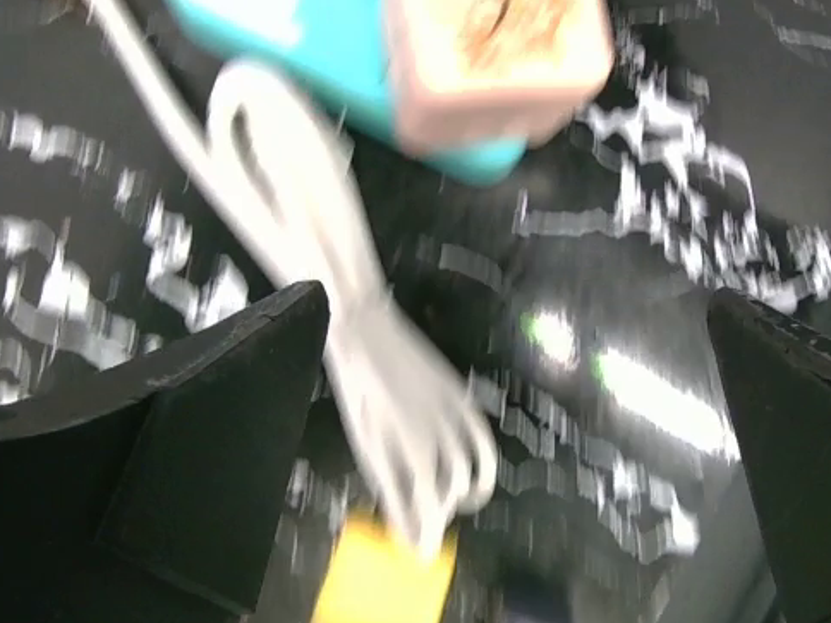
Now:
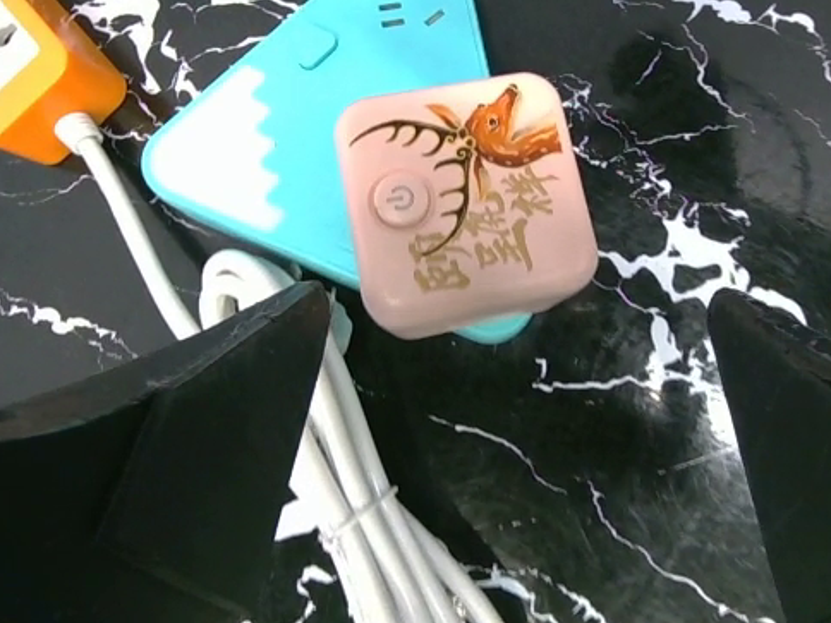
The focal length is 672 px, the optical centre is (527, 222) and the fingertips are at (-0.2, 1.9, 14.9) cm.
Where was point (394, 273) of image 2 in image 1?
[439, 58]
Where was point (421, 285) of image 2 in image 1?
[463, 71]
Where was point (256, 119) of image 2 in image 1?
out of view
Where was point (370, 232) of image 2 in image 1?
[420, 22]
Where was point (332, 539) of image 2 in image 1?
[336, 333]
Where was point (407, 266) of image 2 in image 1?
[451, 54]
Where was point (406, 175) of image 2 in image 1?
out of view
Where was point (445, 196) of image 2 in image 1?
[485, 2]
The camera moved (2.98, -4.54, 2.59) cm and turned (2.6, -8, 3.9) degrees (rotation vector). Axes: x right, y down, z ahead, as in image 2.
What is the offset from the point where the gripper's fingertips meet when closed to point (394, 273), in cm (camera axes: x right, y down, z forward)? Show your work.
Same point in image 1: (439, 58)
Lens distortion: small
Corrected for the turn = (439, 58) rotated by (-2.6, 8, -3.9) degrees = (524, 94)
Disparity in y = 94 - 273 = -179 px
Pixels from centre = 94 - 222 = -128 px
Depth = (focal length · move down - pixels from centre · move ahead) / disparity = (672 · (-4.54) - (-128) · 2.59) / (-179) = (-3050.88 - (-331.52)) / (-179) = -2719.36 / (-179) = 15.2 cm
Right of the camera = (x - centre x) · depth / focal length = (394 - 527) · 15.2 / 672 = -3.0 cm
Down from the camera = (y - centre y) · depth / focal length = (273 - 222) · 15.2 / 672 = 1.2 cm
From the fingertips = (right, down, depth) - fingertips = (-3.0, 1.2, 15.2) - (-0.2, 1.9, 14.9) = (-2.8, -0.7, 0.3) cm
Between the fingers? maybe
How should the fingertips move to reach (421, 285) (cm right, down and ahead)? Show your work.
Same point in image 1: (463, 71)
Lens distortion: small
Corrected for the turn = (463, 71) rotated by (-2.6, 8, -3.9) degrees = (548, 105)
Disparity in y = 105 - 285 = -180 px
Pixels from centre = 105 - 222 = -117 px
Depth = (focal length · move down - pixels from centre · move ahead) / disparity = (672 · (-4.54) - (-117) · 2.59) / (-180) = (-3050.88 - (-303.03)) / (-180) = -2747.85 / (-180) = 15.3 cm
Right of the camera = (x - centre x) · depth / focal length = (421 - 527) · 15.3 / 672 = -2.4 cm
Down from the camera = (y - centre y) · depth / focal length = (285 - 222) · 15.3 / 672 = 1.4 cm
From the fingertips = (right, down, depth) - fingertips = (-2.4, 1.4, 15.3) - (-0.2, 1.9, 14.9) = (-2.2, -0.5, 0.4) cm
Between the fingers? maybe
